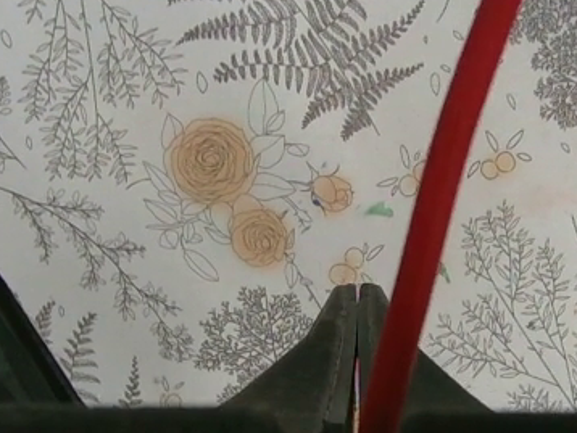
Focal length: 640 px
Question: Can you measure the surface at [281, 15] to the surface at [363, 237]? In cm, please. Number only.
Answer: 10.7

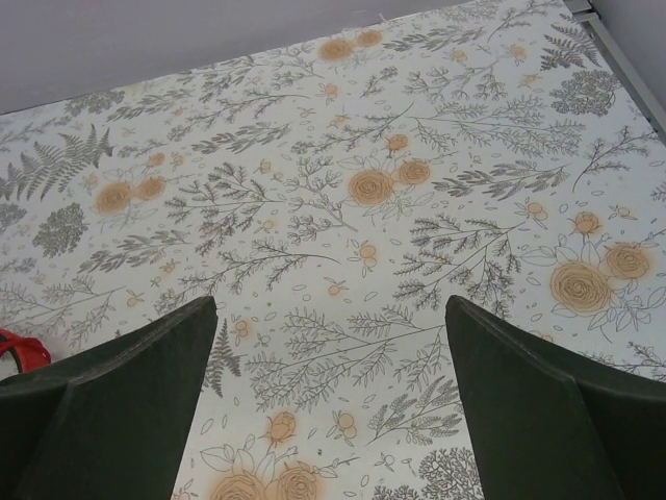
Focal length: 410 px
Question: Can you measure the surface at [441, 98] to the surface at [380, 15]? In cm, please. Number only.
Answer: 16.4

